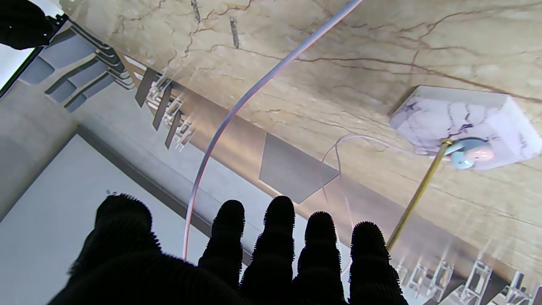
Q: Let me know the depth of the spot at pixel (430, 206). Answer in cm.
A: Somewhere near 37.8 cm.
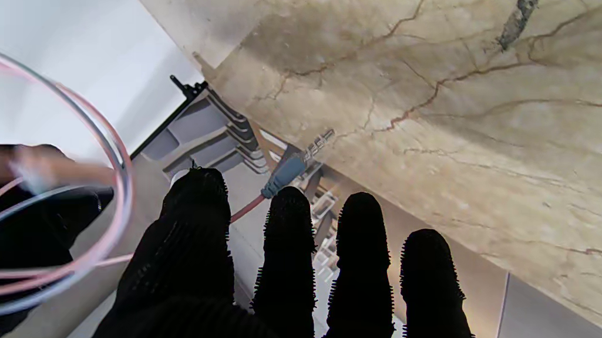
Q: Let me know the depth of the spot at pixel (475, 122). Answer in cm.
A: Somewhere near 23.8 cm.
